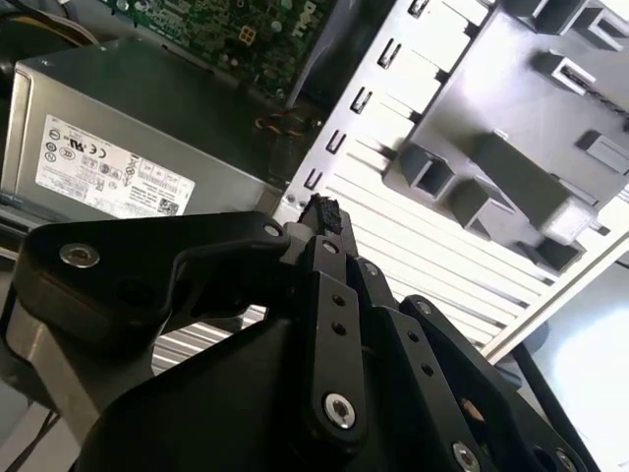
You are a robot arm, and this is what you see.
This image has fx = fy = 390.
point (425, 251) vs point (505, 389) nearer: point (505, 389)
point (263, 332) depth from viewpoint (cm): 8.2
point (287, 197) distance from lens (cm): 20.0
point (607, 221) depth estimate (cm): 40.9
depth separation point (398, 338) to point (383, 184) (cm): 29.5
Euclidean point (398, 338)–point (287, 197) (cm): 12.5
